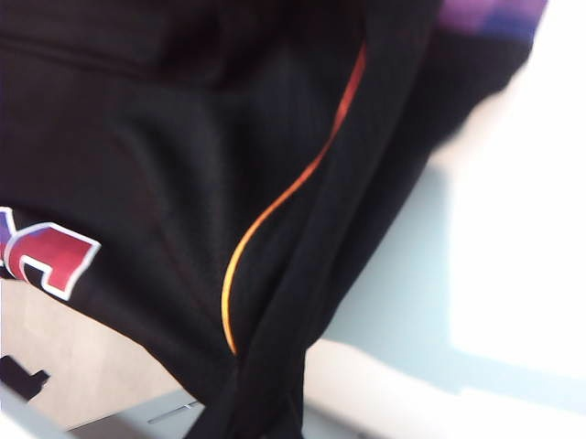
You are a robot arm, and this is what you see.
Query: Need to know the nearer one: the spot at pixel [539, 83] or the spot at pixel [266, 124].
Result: spot at pixel [539, 83]
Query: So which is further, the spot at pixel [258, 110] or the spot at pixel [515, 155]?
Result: spot at pixel [258, 110]
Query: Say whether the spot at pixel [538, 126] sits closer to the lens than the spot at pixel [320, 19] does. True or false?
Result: True.
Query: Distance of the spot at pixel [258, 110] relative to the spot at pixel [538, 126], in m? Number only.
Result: 0.115
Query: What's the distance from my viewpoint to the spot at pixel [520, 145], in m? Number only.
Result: 0.153
